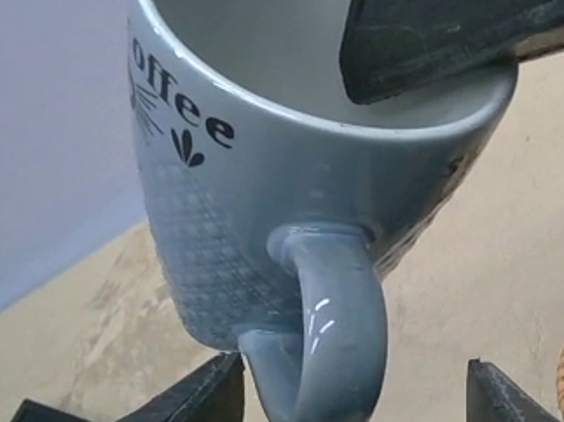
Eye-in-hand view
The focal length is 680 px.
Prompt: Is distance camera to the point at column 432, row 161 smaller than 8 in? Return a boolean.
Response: True

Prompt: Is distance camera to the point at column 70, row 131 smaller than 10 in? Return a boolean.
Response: False

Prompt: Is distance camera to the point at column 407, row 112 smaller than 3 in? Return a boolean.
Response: False

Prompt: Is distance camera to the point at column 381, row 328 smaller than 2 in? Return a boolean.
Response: False

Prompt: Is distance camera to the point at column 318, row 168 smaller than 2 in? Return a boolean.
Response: False

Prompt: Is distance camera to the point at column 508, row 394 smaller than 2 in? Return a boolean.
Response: False

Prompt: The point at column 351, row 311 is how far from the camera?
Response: It's roughly 3.9 in from the lens.

